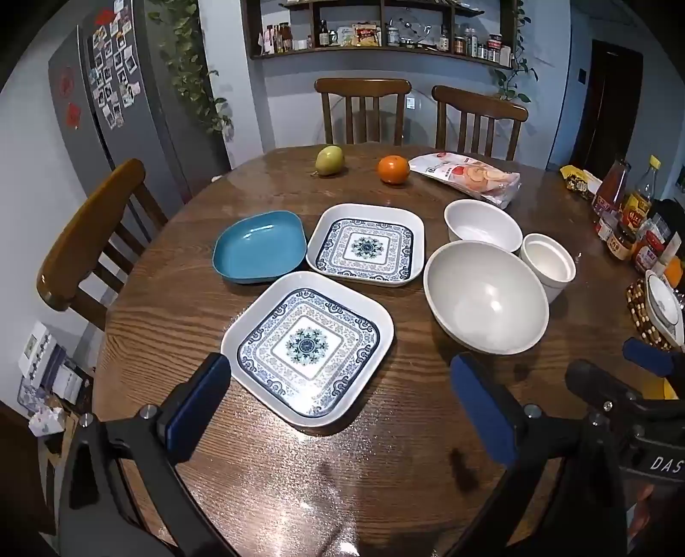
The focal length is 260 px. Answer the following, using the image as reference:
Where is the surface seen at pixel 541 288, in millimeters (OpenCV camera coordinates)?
(213, 10, 225)

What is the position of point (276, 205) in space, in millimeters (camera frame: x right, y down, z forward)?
(-120, -134, 446)

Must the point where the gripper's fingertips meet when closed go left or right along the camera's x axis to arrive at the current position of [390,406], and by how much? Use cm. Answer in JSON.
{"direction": "right", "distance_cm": 4.3}

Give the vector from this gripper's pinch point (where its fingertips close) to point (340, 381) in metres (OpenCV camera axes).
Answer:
(-0.003, 0.061, 0.105)

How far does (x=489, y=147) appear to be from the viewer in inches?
36.90

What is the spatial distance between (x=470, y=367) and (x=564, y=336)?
27.9 cm

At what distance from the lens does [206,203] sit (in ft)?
1.570

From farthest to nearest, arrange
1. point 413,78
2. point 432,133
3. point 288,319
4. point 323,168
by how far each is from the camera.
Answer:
point 432,133 > point 413,78 > point 323,168 > point 288,319

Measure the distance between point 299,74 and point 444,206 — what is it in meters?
1.234

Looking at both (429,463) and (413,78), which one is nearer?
(429,463)

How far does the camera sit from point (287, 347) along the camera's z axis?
0.861ft

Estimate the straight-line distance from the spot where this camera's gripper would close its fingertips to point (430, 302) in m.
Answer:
0.121

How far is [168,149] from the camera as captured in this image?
2.844ft

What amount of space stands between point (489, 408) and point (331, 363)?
0.190 metres

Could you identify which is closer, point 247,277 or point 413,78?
point 247,277

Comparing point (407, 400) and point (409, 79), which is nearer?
point (407, 400)

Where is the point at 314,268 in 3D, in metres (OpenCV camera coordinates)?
(-0.035, -0.014, 0.309)

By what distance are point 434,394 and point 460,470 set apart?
81 mm

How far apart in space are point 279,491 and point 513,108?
1.347 metres

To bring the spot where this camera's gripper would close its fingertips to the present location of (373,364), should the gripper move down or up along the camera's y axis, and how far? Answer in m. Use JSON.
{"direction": "down", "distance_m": 0.044}

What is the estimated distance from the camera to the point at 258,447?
7.65 inches

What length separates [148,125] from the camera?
2.389 ft

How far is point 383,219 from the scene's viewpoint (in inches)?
15.32

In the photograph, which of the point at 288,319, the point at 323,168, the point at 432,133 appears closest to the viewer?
the point at 288,319

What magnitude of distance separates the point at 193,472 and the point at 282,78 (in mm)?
1587

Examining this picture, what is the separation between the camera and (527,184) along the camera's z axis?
0.499 metres

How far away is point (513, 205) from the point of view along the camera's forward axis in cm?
43.3
